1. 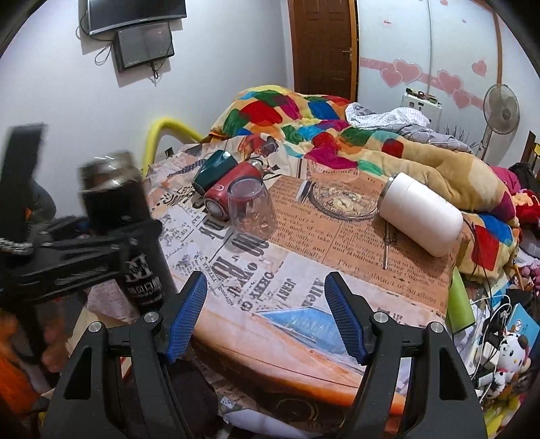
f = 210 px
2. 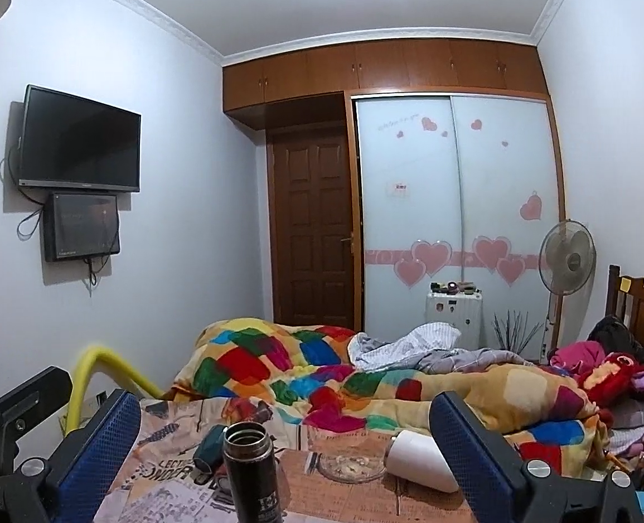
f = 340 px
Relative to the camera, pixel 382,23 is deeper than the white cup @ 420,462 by 1.587 meters.
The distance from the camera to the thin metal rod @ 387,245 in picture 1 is 0.279 meters.
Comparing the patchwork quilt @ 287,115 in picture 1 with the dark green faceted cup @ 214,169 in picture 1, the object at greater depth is the patchwork quilt.
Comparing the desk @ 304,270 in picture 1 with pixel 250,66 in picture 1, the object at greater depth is pixel 250,66 in picture 1.
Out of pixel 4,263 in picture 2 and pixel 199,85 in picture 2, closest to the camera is pixel 4,263 in picture 2.
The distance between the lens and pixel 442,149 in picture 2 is 2.221 meters.
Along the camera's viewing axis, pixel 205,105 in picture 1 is 1.458 meters out.
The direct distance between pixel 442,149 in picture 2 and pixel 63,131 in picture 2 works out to 2.227 meters.
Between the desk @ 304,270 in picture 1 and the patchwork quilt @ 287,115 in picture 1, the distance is 0.735 meters.
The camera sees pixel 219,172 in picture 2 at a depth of 2.540 meters.
